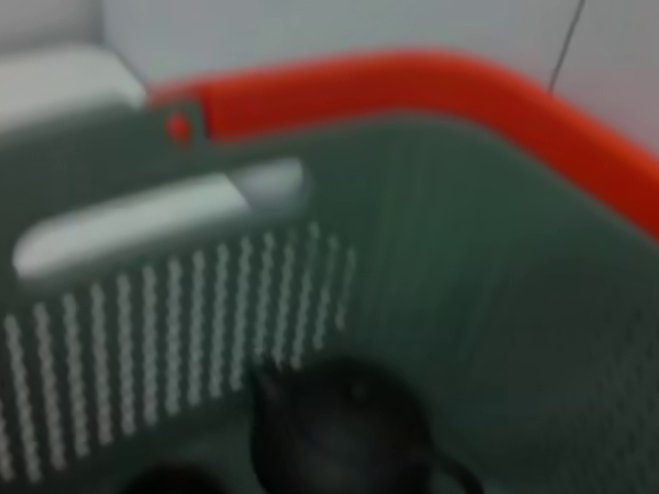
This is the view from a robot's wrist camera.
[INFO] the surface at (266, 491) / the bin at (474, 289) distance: 0.12 m
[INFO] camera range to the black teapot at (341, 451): 0.35 m
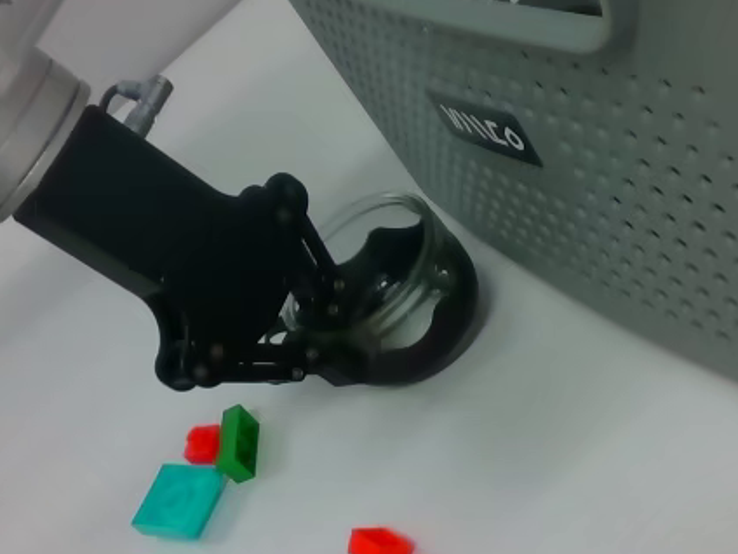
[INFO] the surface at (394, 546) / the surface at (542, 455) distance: 0.06 m
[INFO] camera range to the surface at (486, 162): 0.36 m
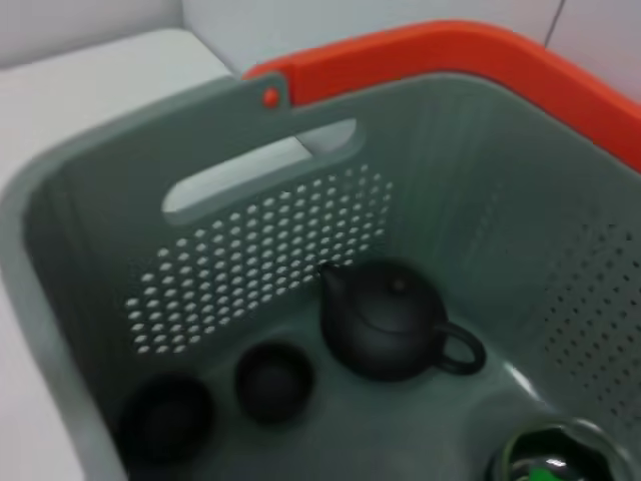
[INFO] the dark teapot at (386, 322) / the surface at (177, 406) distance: 0.13 m
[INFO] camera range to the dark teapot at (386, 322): 0.35 m
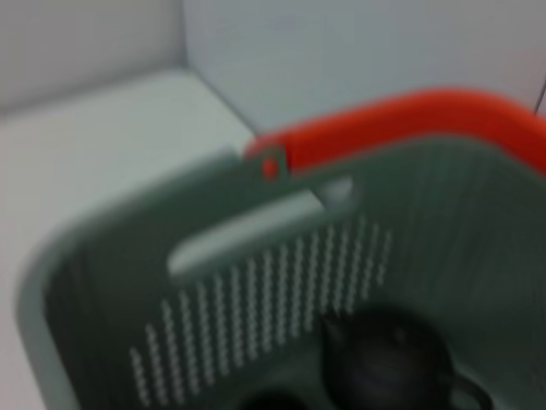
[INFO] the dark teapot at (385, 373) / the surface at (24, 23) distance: 0.42 m
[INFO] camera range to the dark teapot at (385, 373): 0.37 m
